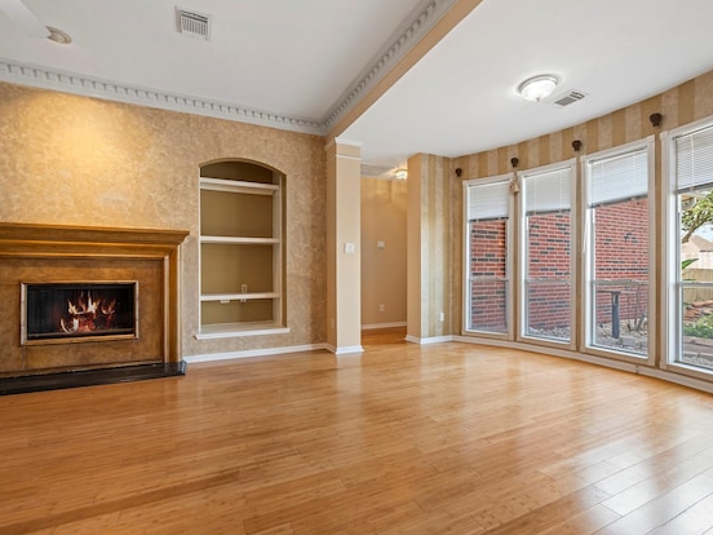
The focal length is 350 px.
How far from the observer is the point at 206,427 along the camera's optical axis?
8.30 ft

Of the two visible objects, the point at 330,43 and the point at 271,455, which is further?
the point at 330,43

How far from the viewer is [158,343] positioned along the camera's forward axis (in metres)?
4.05

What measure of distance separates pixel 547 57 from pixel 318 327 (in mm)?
3932

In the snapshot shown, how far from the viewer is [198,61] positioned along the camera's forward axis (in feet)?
11.1

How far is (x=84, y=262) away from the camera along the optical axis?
3771mm

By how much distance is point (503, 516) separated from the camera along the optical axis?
160cm

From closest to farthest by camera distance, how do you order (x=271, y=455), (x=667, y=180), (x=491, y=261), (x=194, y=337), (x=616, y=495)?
(x=616, y=495) → (x=271, y=455) → (x=667, y=180) → (x=194, y=337) → (x=491, y=261)

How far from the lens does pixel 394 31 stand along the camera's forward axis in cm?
295

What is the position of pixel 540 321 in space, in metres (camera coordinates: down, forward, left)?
(0.74, 4.89, -2.54)

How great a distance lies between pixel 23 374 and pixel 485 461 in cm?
432

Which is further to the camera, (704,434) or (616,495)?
(704,434)

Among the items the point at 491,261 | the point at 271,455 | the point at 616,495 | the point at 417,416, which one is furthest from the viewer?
the point at 491,261

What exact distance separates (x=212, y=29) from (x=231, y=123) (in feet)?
5.24

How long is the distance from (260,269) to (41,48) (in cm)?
316

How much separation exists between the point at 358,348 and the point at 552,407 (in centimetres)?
255

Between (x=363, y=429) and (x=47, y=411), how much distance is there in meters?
2.54

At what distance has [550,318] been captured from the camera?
4801 millimetres

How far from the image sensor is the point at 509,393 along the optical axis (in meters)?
3.19

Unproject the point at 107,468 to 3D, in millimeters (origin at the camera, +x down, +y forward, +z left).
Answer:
(1140, 1996, 1411)

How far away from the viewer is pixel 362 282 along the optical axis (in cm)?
676

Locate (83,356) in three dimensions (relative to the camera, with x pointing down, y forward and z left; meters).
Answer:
(0.94, 3.74, 2.91)

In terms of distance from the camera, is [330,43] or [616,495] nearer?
[616,495]
